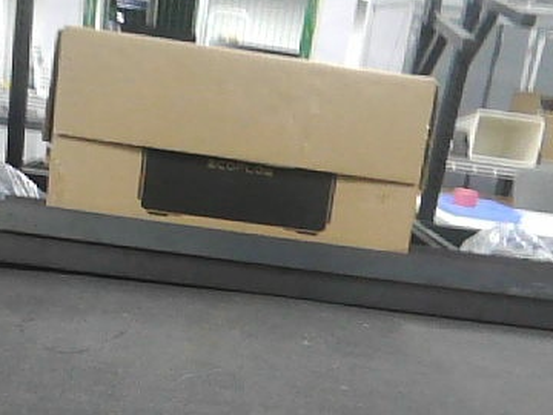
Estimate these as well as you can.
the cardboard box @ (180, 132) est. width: 20.7 cm.
